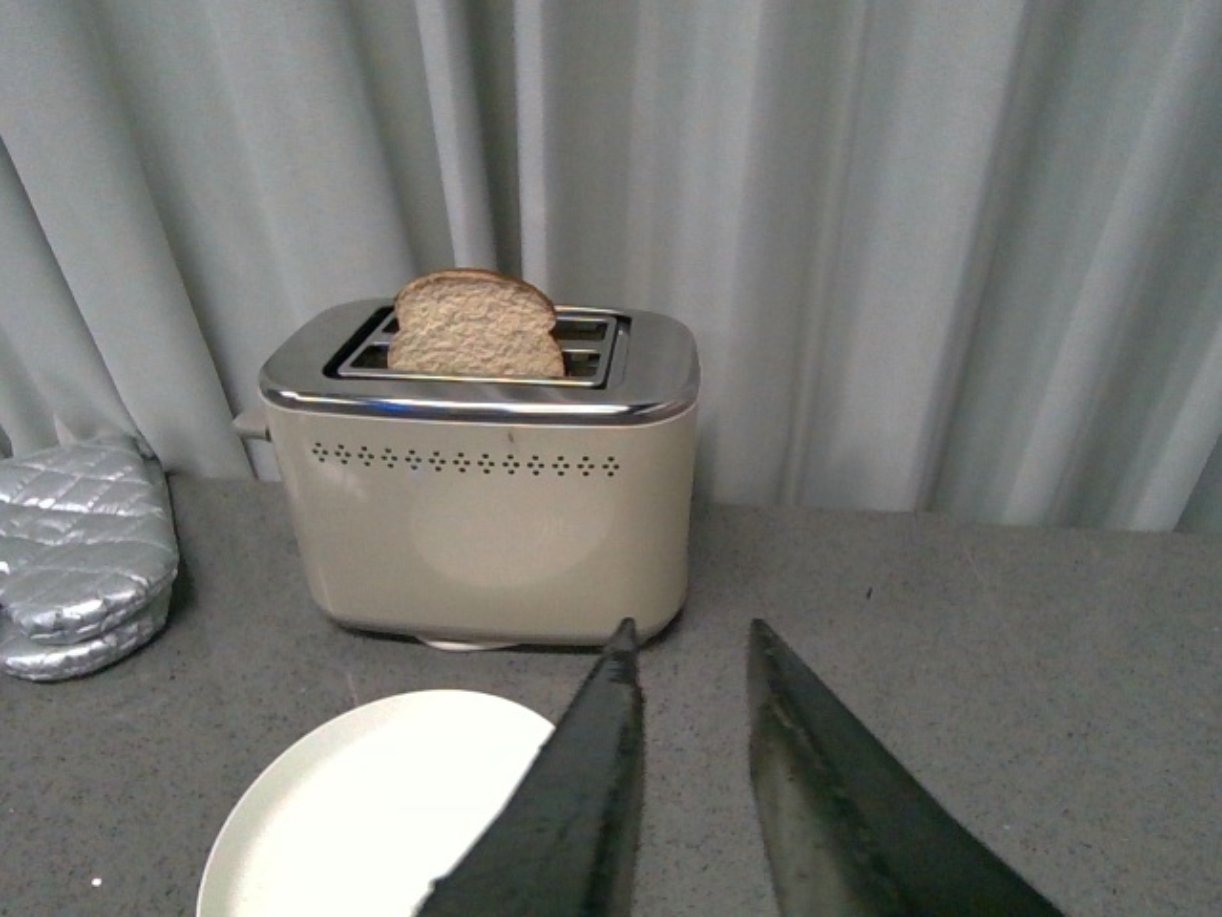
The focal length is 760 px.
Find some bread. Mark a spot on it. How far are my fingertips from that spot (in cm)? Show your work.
Where the fingertips would meet: pixel (671, 638), depth ≈ 10.0 cm
Bread: pixel (476, 323), depth ≈ 43.3 cm
Ahead = object depth − fingertip depth = 43.3 − 10.0 = 33.3 cm
Right of the fingertips ≈ -8.5 cm
Down from the fingertips ≈ -10.4 cm
Distance = √(ahead² + right² + down²) = √(33.3² + (-8.5)² + (-10.4)²) = 35.9 cm
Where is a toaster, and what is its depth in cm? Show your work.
Location: (480, 486)
Edge pixels: (279, 466), (691, 485)
Size in pixels = √((691 − 279)² + (485 − 466)²) = 412 px
Actual size ≈ 23.6 cm
Distance from the camera = focal length × actual size / size in pixels = 760 × 23.6 / 412 = 43.5 cm
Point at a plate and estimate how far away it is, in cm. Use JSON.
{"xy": [361, 805], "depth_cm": 39.4}
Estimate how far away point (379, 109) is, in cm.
53.0
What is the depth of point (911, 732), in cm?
43.8
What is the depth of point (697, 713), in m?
0.451
